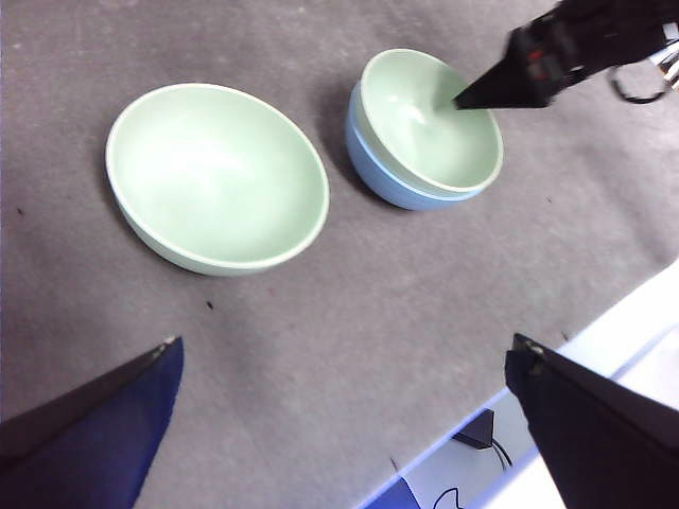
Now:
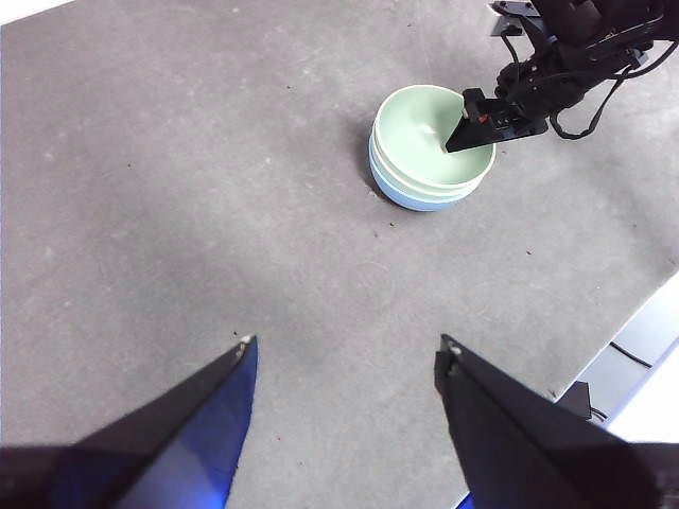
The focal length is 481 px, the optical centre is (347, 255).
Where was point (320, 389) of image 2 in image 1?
[327, 254]
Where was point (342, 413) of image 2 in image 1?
[348, 287]
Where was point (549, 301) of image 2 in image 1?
[565, 250]
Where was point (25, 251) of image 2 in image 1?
out of view
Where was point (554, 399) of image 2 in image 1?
[566, 342]
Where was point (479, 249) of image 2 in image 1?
[504, 179]
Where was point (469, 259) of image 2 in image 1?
[495, 184]
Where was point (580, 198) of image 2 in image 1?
[595, 172]
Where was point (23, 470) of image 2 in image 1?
on the gripper
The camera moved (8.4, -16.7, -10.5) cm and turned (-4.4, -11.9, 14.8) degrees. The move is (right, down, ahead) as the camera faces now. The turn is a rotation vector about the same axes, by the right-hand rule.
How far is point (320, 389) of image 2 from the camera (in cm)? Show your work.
In image 1: (327, 254)
Lens distortion: small
Without the rotation = (327, 254) rotated by (4.4, 11.9, -14.8) degrees = (422, 209)
Parallax in y = 209 - 389 = -180 px
Pixels from centre = 209 - 255 = -46 px
Depth = (focal length * move down - pixels from centre * move ahead) / parallax = (481 * (-16.7) - (-46) * (-10.5)) / (-180) = (-8032.7 - 483) / (-180) = -8515.7 / (-180) = 47.3 cm
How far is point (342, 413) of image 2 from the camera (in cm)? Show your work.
In image 1: (348, 287)
Lens distortion: small
Without the rotation = (348, 287) rotated by (4.4, 11.9, -14.8) degrees = (452, 236)
Parallax in y = 236 - 413 = -177 px
Pixels from centre = 236 - 255 = -19 px
Depth = (focal length * move down - pixels from centre * move ahead) / parallax = (481 * (-16.7) - (-19) * (-10.5)) / (-177) = (-8032.7 - 199.5) / (-177) = -8232.2 / (-177) = 46.5 cm
